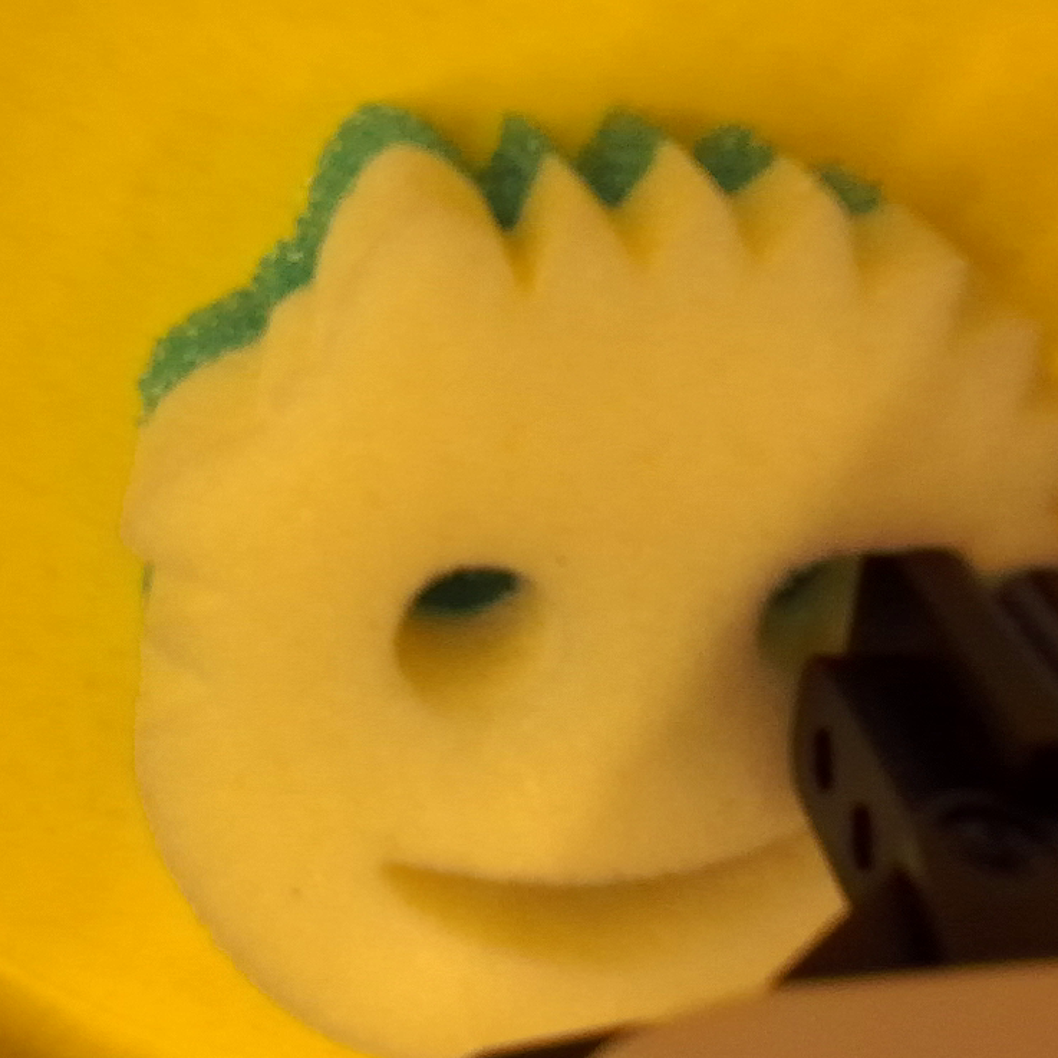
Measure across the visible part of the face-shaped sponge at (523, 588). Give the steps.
True span ≈ 9.7 cm
Opposite edges: (265, 989), (797, 167)
Apparent span = √((797 − 265)² + (989 − 167)²) = 979 px
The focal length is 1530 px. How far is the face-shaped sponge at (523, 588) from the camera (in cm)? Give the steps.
Distance = focal length × true span ÷ apparent span = 1530 × 9.7 ÷ 979 = 15.2 cm
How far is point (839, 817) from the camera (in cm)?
13.9
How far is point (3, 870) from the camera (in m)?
0.198
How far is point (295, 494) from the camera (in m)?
0.139
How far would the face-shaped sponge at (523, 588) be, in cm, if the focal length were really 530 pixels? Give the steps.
Distance = focal length × true span ÷ apparent span = 530 × 9.7 ÷ 979 = 5.3 cm
